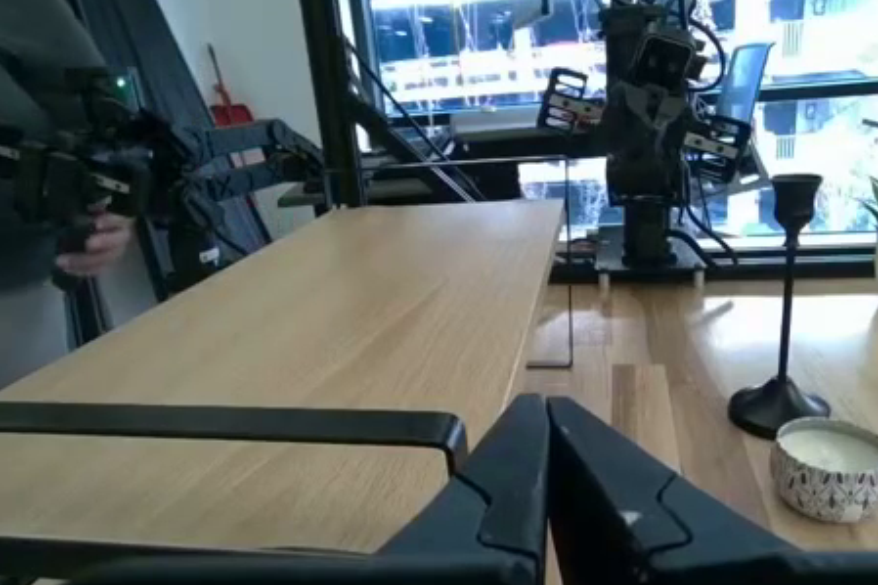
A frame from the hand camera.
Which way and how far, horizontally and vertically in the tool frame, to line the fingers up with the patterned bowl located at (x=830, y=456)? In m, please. right: 0.184 meters / down: 0.153 meters
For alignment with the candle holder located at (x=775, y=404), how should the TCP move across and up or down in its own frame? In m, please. right: 0.183 meters / down: 0.159 meters
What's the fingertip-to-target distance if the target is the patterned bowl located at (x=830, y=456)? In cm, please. 32.2 centimeters
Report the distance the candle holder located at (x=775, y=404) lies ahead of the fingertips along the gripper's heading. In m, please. 0.288 meters
